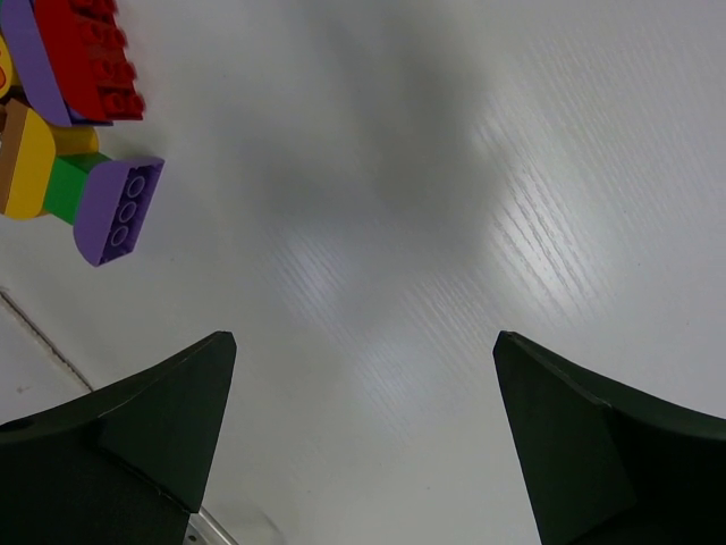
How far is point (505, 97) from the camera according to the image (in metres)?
0.214

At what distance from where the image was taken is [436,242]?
243mm

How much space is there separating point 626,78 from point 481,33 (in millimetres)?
70

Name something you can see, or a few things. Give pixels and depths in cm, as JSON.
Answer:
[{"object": "yellow brick", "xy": [28, 159], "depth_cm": 22.8}, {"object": "purple brick", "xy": [114, 210], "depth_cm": 23.0}, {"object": "red brick", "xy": [85, 57], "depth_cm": 20.8}]

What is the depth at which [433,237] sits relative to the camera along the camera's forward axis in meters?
0.242

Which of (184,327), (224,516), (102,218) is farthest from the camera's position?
(224,516)

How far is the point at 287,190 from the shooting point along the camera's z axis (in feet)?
0.805

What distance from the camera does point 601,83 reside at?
0.206 metres

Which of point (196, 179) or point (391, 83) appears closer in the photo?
point (391, 83)

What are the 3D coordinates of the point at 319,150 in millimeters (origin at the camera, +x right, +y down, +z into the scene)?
(-27, -67, 236)

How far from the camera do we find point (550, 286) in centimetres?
24.1

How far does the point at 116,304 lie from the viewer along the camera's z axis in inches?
11.27

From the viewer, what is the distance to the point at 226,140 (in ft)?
0.791

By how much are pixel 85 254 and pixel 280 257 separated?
105mm

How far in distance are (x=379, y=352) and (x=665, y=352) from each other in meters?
0.159

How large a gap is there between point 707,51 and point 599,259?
0.335ft

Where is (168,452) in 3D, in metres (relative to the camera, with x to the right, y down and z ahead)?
(-0.046, 0.040, 0.101)

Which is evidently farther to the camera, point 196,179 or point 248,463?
point 248,463
